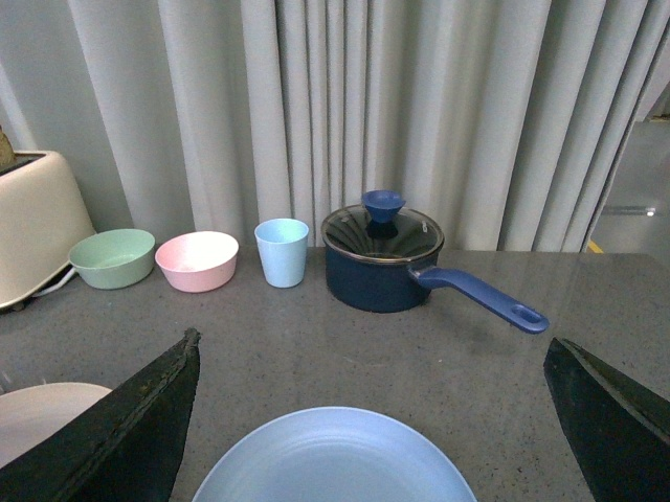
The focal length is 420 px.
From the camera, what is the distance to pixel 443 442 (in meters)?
0.394

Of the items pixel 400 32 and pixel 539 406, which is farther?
pixel 400 32

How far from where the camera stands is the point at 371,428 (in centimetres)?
38.2

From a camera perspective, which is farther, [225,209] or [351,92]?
[225,209]

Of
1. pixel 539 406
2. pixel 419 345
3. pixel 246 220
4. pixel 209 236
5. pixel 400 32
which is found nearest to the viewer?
pixel 539 406

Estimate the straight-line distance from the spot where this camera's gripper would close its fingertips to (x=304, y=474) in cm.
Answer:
30.6

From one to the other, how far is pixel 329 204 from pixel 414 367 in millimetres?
319

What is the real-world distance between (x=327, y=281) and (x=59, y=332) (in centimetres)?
35.5

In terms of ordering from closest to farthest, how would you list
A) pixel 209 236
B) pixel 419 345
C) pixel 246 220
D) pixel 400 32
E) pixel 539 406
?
pixel 539 406 → pixel 419 345 → pixel 400 32 → pixel 209 236 → pixel 246 220

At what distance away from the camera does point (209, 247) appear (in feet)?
2.178

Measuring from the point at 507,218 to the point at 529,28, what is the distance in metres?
0.302

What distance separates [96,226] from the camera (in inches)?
28.16

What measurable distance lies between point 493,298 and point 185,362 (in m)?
0.407

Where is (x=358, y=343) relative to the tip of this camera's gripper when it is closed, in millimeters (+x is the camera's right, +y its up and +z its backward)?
(20, -85, -412)

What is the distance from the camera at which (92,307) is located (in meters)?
0.567

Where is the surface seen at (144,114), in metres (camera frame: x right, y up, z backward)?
(-0.281, 0.209, -0.610)

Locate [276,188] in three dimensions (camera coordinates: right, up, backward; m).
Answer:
(-0.092, 0.106, -0.655)

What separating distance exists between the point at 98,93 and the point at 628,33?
0.695m

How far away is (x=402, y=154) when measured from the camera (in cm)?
68.0

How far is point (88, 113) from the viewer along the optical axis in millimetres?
617

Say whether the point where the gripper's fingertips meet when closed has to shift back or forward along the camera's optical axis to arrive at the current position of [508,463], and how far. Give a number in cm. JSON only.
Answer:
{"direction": "forward", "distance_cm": 27.4}

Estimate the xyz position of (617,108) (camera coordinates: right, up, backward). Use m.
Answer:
(0.396, 0.208, -0.580)

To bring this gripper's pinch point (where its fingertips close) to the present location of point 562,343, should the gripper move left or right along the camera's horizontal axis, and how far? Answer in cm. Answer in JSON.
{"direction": "right", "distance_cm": 4.4}

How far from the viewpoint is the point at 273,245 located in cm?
57.2

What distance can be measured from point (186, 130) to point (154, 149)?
9.0 centimetres

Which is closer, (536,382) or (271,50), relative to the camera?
(536,382)

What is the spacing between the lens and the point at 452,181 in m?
0.707
